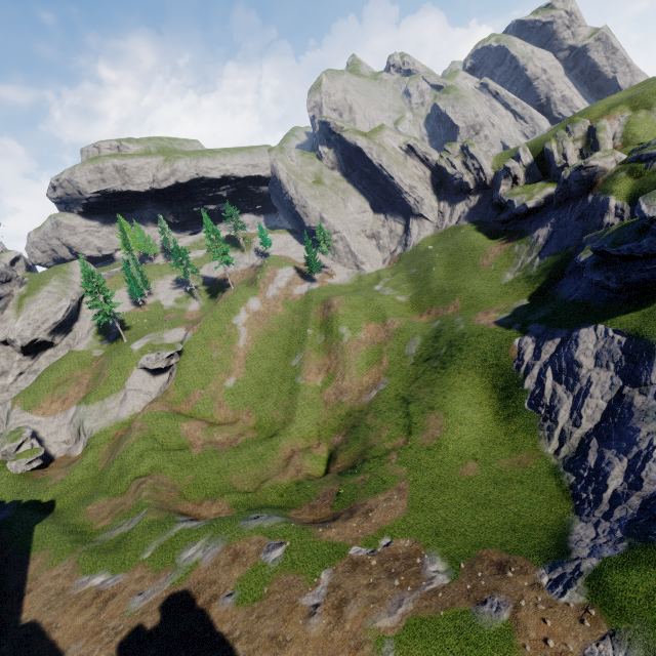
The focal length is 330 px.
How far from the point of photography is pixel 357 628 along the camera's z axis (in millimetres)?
16234

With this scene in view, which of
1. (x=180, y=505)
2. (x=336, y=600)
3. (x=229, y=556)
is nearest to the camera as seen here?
(x=336, y=600)

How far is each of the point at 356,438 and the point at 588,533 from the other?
22898 mm

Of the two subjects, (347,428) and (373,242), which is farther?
(373,242)

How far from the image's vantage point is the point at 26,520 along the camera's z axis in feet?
111

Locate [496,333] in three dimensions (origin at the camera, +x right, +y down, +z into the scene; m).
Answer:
(19.28, 0.64, 37.50)

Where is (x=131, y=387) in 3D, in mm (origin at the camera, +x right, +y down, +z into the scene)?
(-31773, 9706, 53094)

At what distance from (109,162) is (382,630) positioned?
312ft

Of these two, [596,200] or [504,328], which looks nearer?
[504,328]

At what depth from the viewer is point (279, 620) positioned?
58.0 feet

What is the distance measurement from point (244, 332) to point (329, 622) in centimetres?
4852

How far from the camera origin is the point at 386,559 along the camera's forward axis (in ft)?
68.0

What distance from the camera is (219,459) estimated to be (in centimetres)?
4000

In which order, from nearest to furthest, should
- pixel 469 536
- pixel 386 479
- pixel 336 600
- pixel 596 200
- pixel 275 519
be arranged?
pixel 336 600, pixel 469 536, pixel 275 519, pixel 386 479, pixel 596 200

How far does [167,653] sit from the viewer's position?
58.3 feet

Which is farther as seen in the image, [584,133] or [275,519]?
[584,133]

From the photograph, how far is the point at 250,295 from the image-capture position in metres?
66.8

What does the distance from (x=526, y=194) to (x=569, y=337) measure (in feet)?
113

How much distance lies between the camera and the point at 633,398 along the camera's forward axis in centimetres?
2373

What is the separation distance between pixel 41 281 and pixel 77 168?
27.9 m

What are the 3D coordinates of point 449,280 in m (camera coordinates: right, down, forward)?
(20.67, -8.11, 55.81)

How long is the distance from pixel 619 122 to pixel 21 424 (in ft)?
336

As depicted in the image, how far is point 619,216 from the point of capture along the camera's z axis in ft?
121
